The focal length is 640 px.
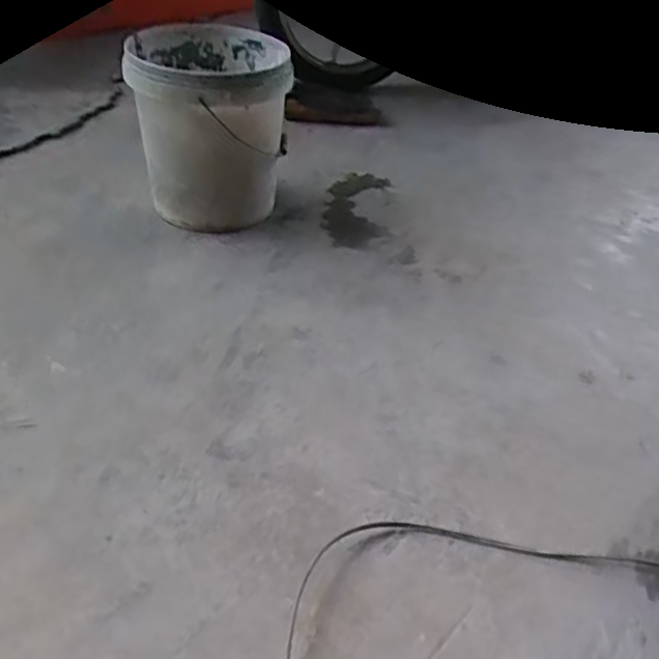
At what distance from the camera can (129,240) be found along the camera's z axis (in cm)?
120.9

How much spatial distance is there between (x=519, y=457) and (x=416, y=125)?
1.218 meters

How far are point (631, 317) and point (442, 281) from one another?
0.343 metres

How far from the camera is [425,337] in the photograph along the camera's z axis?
107.5 cm

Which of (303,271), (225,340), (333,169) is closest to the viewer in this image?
(225,340)

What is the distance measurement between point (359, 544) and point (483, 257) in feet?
2.271

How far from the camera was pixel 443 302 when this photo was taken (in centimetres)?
114.4

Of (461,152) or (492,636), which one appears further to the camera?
(461,152)

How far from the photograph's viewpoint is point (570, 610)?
0.724 m

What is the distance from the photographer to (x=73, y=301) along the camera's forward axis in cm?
102.4

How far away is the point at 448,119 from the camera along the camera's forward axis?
190.8cm

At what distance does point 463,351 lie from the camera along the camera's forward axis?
1.048 m

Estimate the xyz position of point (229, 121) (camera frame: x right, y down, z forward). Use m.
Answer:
(-0.176, -0.366, 1.130)

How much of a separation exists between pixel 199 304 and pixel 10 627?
55.9cm

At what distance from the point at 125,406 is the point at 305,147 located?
35.05 inches

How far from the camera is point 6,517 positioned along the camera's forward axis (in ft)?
2.493

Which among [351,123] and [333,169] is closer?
[333,169]

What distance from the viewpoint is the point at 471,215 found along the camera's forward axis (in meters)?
1.402

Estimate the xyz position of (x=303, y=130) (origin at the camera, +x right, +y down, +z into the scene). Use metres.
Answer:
(-0.067, -0.506, 1.626)

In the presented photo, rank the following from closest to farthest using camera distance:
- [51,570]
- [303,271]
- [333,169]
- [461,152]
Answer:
[51,570] < [303,271] < [333,169] < [461,152]

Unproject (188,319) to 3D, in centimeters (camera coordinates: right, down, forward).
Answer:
(-23.0, -1.6, 104.2)

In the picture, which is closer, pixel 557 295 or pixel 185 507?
pixel 185 507

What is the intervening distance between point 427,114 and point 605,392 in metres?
1.194
